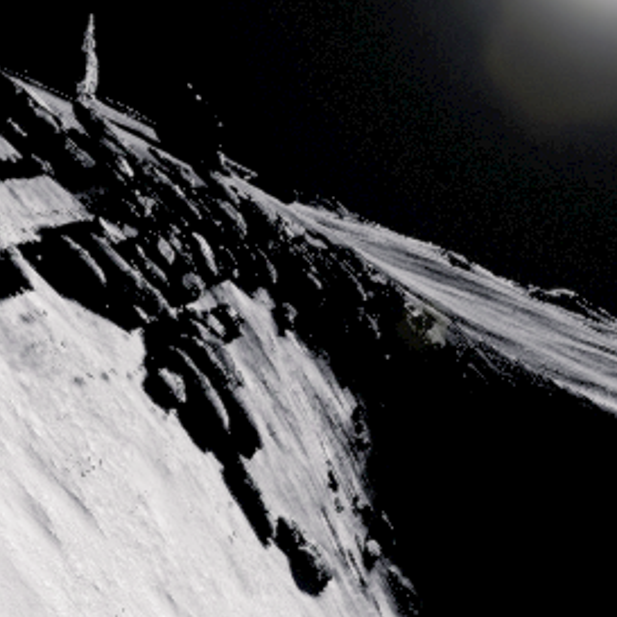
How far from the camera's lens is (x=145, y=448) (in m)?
11.3

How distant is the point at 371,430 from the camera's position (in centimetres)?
2706

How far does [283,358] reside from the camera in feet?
74.5

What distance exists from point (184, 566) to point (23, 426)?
3.11 meters

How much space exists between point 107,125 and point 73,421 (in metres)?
14.2

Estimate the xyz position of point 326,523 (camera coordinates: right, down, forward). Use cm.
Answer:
(48, 576, 1849)

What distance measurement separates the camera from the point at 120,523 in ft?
29.8

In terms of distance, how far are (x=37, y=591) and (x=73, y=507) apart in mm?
1847

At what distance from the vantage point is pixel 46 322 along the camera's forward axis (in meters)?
11.1

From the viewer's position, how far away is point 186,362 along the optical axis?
14.7m

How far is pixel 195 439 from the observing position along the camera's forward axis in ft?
45.9

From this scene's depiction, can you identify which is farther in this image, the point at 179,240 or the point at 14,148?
the point at 179,240

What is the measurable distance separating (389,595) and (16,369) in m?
14.7

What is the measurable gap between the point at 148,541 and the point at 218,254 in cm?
1368

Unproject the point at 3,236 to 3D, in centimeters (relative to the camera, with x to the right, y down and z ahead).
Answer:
(-420, -87, 1074)

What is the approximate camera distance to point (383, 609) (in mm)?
19158

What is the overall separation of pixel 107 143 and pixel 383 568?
14.2 metres

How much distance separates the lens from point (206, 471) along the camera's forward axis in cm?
1343

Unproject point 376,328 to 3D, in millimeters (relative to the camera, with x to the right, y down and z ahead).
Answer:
(3061, 1127, 32397)
